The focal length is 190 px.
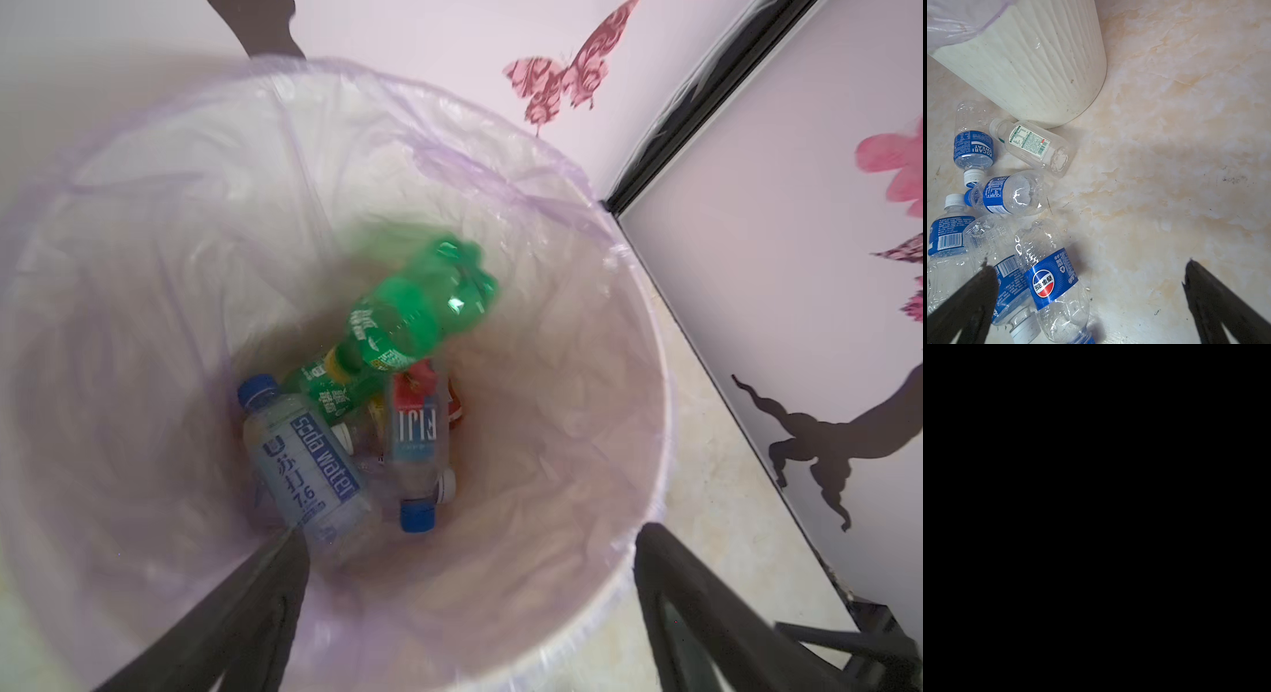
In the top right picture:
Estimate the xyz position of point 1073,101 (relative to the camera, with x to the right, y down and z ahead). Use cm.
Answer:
(-4.3, -10.7, 30.7)

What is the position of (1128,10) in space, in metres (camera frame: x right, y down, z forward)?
(0.060, -0.310, 0.384)

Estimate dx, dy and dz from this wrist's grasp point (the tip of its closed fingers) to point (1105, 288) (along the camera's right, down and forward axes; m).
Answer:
(0.013, 0.094, 0.159)

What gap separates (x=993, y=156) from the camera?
357 millimetres

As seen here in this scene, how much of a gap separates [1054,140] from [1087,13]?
0.162 meters

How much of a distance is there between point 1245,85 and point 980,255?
434mm

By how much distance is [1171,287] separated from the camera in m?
0.237

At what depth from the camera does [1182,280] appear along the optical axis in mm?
235

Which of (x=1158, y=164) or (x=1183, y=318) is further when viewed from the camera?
(x=1158, y=164)

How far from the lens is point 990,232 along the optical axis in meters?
0.271

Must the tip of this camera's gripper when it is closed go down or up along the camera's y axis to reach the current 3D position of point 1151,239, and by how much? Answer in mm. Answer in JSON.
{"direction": "down", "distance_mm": 35}

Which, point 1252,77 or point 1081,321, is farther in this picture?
point 1252,77

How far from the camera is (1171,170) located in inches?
10.76

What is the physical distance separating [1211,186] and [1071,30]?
0.832 feet

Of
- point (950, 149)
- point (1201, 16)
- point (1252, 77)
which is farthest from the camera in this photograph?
point (950, 149)

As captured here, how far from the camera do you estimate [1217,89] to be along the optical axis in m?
0.287

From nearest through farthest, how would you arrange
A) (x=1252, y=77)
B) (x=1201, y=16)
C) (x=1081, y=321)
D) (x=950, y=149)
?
(x=1081, y=321)
(x=1252, y=77)
(x=1201, y=16)
(x=950, y=149)

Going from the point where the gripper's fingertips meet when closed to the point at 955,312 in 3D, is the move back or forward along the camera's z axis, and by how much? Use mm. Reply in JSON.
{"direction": "back", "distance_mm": 29}

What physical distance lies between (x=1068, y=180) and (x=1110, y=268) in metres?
0.137

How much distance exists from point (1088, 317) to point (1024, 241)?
0.113 meters

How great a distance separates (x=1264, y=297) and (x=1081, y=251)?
20.7cm

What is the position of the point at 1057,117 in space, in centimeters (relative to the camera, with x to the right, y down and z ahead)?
(-7.1, -8.8, 32.4)

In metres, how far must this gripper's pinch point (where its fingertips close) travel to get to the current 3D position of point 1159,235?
0.182

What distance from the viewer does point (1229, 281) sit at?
22.4cm

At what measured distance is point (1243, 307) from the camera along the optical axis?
0.223 feet

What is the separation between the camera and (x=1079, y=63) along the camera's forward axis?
0.268 m

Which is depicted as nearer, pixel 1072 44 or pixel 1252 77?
pixel 1072 44
